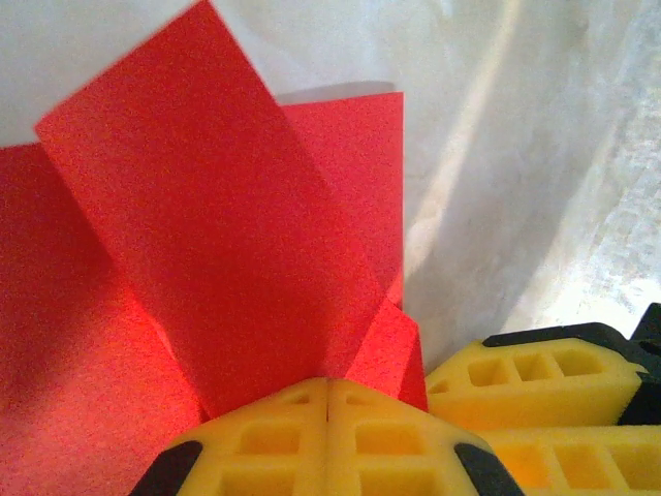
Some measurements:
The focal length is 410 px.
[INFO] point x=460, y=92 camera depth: 10 cm
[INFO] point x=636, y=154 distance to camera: 23 cm
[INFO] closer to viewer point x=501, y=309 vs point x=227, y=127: point x=227, y=127
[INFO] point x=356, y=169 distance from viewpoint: 8 cm
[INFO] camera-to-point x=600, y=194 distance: 20 cm
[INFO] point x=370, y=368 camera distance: 10 cm
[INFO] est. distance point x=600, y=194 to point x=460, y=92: 14 cm
